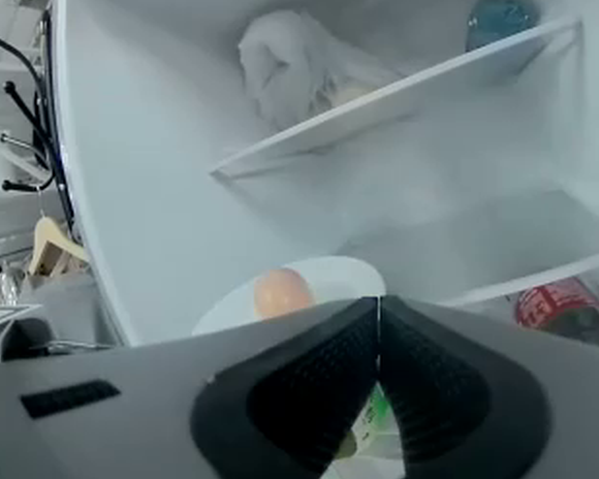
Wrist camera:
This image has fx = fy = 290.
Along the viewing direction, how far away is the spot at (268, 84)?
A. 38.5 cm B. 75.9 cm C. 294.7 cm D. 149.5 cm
A

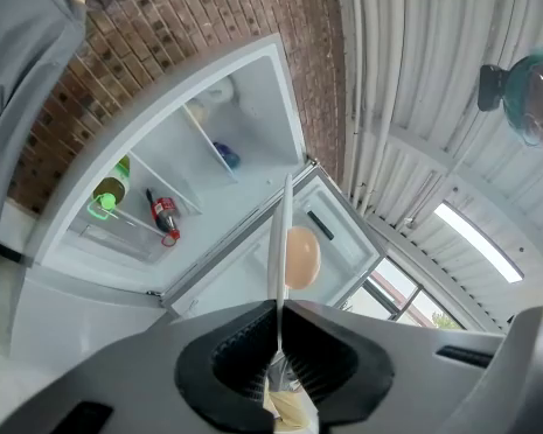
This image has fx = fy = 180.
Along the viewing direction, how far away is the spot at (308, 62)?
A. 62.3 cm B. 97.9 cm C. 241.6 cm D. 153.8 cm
B

